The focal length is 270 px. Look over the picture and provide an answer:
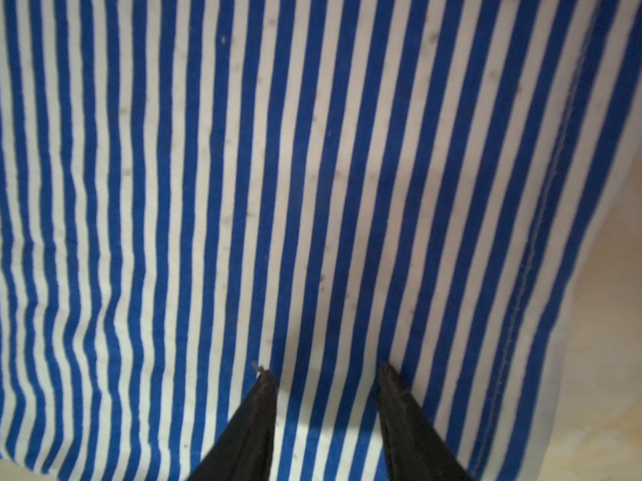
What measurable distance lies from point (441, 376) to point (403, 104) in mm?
86

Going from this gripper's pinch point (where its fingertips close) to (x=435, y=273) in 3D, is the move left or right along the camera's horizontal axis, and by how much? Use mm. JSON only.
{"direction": "right", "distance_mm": 36}

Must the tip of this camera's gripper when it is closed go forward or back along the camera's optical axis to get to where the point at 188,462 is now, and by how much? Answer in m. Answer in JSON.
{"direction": "forward", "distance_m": 0.023}

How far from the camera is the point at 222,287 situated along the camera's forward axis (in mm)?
99

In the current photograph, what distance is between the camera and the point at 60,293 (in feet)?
0.36

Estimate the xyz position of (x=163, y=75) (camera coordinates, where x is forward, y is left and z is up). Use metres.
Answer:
(0.085, 0.050, 0.049)

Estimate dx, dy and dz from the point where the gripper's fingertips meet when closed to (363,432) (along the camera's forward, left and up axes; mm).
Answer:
(7, -15, -21)

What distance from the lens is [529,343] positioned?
0.290ft

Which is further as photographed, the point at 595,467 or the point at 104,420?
the point at 104,420

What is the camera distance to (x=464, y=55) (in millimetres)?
73

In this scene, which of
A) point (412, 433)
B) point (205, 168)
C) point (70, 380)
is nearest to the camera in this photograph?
point (412, 433)

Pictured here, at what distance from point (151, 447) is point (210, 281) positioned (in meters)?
0.08

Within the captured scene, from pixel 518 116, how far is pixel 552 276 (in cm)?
4.7

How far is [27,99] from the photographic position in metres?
0.09

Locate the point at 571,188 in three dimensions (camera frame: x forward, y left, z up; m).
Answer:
(0.077, -0.073, 0.014)

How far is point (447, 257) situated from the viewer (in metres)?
0.09

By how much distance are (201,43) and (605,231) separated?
133 millimetres

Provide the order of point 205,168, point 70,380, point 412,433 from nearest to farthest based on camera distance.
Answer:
point 412,433 → point 205,168 → point 70,380

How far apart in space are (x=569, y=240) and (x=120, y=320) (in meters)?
0.16

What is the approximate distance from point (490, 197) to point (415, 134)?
2.9cm

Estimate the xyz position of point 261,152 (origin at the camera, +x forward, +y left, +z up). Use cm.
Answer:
(8.7, 1.9, 2.7)

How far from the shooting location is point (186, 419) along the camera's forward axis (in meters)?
0.11

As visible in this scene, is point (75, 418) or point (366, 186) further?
point (75, 418)

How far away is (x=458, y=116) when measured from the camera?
7.7cm

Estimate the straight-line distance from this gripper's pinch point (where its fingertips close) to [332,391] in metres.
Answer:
0.009

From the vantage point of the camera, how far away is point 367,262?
90 millimetres

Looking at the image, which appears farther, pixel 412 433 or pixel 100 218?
pixel 100 218
